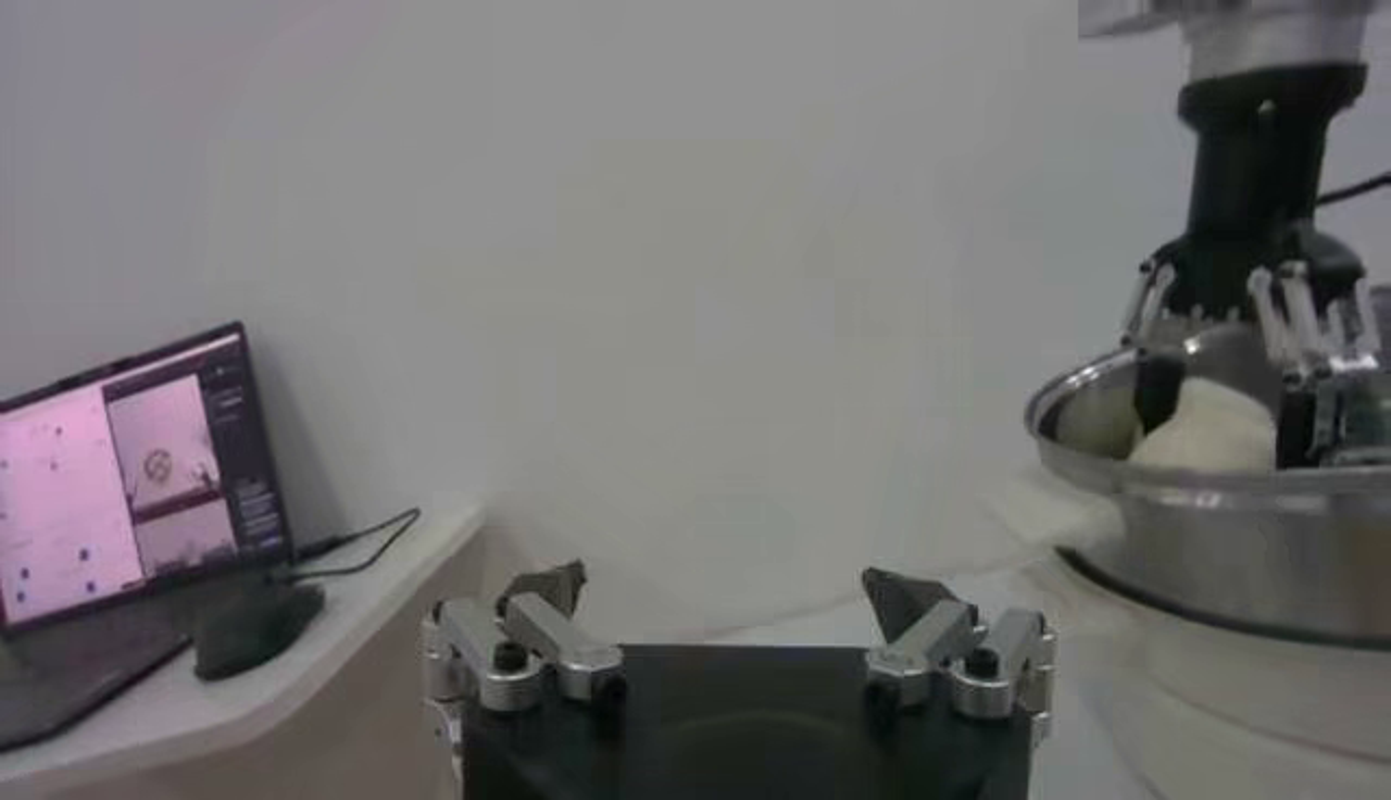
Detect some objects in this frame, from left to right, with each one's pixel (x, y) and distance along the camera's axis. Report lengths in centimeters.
laptop: [142, 492]; 73.5 cm
black computer mouse: [248, 631]; 48.9 cm
metal bowl: [1296, 555]; 27.8 cm

